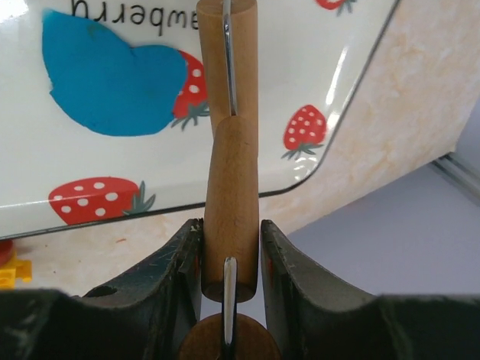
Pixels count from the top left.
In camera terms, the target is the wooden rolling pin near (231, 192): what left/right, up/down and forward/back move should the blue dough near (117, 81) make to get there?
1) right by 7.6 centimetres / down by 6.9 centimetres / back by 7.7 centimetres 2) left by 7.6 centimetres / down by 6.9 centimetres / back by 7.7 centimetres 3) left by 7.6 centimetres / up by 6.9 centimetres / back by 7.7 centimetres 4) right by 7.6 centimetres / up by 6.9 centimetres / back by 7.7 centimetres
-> 1
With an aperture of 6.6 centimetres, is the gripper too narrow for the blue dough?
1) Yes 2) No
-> 1
